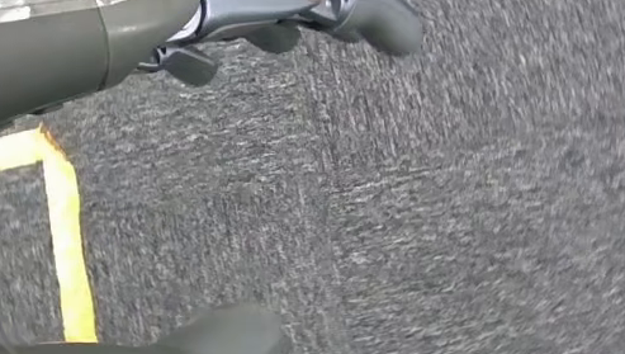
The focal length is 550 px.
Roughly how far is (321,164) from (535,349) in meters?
0.206

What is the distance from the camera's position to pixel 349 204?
41.0cm

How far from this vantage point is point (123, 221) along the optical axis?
1.333ft

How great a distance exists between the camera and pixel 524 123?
1.400 ft

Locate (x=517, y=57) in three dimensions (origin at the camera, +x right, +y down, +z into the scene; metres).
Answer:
(0.161, -0.094, 0.435)

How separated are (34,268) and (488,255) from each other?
33.9 centimetres

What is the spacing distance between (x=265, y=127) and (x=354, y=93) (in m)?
0.073

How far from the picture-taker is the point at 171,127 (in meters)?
0.417

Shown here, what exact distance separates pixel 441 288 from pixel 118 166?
259mm

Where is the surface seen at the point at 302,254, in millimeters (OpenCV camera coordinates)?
(-8, 57, 404)

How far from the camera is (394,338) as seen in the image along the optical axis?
0.396 metres

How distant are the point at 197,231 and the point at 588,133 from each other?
1.013 feet

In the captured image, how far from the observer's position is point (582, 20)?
441 millimetres

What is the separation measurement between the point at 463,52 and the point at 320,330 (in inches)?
9.47

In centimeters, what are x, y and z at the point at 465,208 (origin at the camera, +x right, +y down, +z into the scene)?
(11.4, 2.4, 41.4)

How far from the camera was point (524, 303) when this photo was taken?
0.404m

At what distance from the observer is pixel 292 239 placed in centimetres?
40.6

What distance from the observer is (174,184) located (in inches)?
16.17
